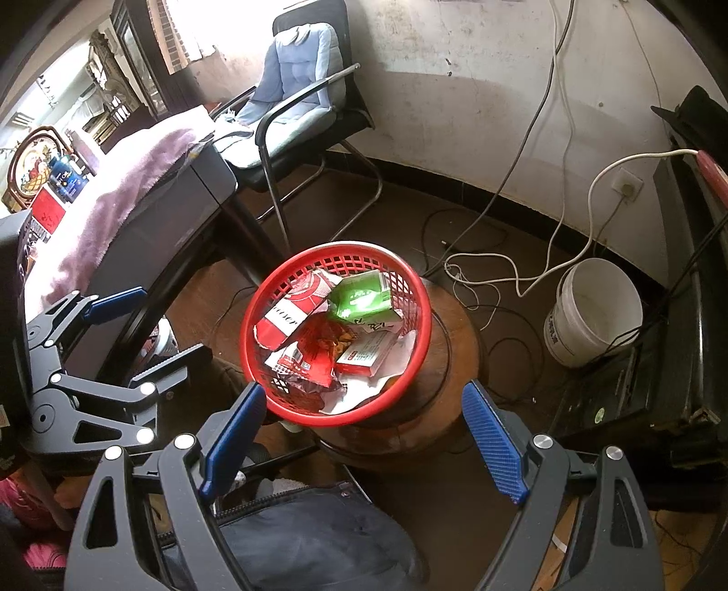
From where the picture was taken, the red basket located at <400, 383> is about 24.3 centimetres away.
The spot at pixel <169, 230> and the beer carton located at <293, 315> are 18.2 centimetres apart.
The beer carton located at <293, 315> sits 29.1 centimetres from the camera.
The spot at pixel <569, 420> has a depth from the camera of 52.1 centimetres.
